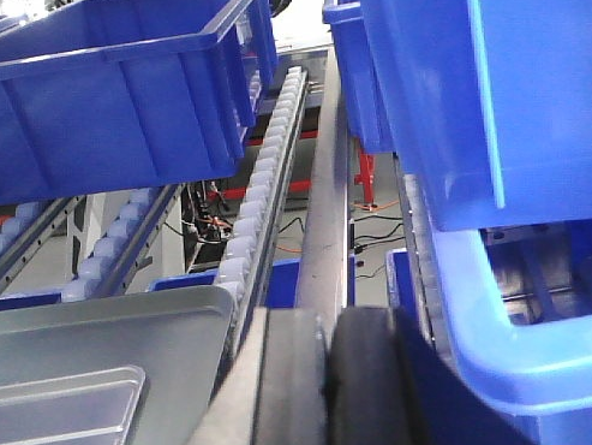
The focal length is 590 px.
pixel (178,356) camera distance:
43.1 cm
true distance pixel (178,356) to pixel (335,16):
35.5 cm
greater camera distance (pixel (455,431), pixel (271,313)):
Pixel (271,313)
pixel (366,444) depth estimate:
7.8 cm
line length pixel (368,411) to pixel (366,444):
0.7 cm
